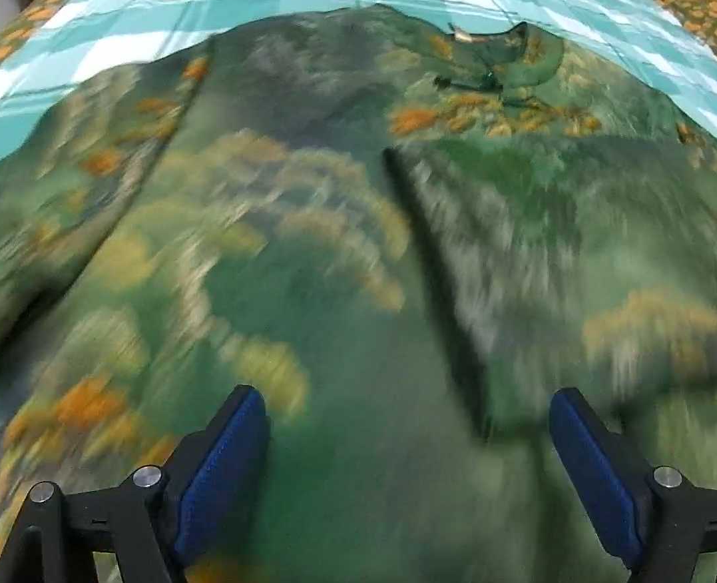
Query: closer one? point [224, 150] / point [710, 63]
Result: point [224, 150]
Query: Which object, point [636, 42] or point [164, 381], has more distance to the camera?
Result: point [636, 42]
Query: From where the camera sits, does point [135, 13] lie nearer than point [402, 464]? True or false?
Result: False
Query: Work out how far point [474, 316] is from the camera's viewpoint. (Unit: mm) Number only.
Result: 136
